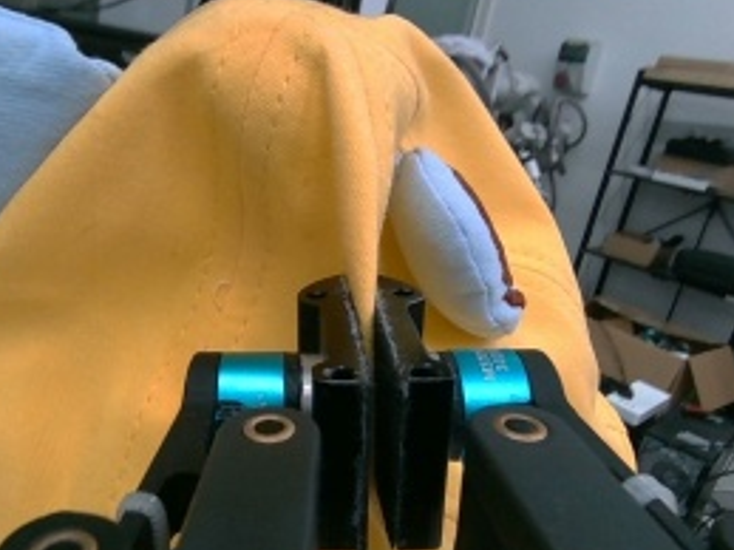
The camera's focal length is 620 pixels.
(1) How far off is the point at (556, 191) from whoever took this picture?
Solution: 338.7 centimeters
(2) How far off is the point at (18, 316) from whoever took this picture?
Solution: 14.5 centimeters
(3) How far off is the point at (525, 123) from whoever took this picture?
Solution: 318.0 centimeters
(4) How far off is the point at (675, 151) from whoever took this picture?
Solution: 297.9 centimeters
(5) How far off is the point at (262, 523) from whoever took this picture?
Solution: 5.3 centimeters
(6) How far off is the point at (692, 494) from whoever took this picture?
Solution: 151.4 centimeters
